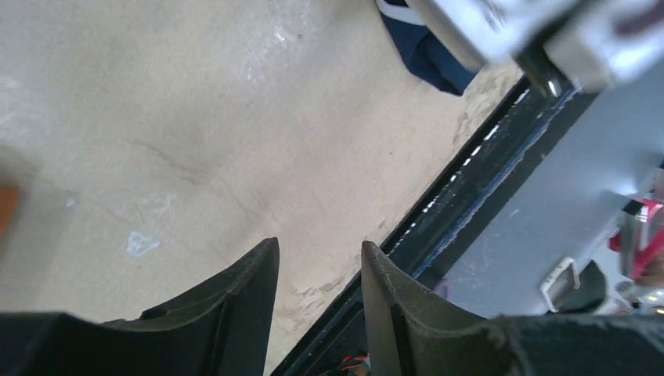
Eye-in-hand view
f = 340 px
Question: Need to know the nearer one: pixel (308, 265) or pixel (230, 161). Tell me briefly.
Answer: pixel (230, 161)

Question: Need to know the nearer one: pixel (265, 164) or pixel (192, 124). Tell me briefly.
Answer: pixel (192, 124)

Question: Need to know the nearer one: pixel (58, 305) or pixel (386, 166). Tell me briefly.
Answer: pixel (58, 305)

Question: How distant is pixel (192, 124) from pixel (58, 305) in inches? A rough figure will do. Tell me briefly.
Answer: Somewhere around 5 inches.

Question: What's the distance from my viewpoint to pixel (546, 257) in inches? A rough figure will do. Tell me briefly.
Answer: Roughly 22 inches from the viewpoint.

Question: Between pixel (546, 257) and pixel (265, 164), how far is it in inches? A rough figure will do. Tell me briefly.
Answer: 21 inches

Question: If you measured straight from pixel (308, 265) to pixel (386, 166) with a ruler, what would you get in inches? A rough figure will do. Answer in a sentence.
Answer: I'd say 4 inches.

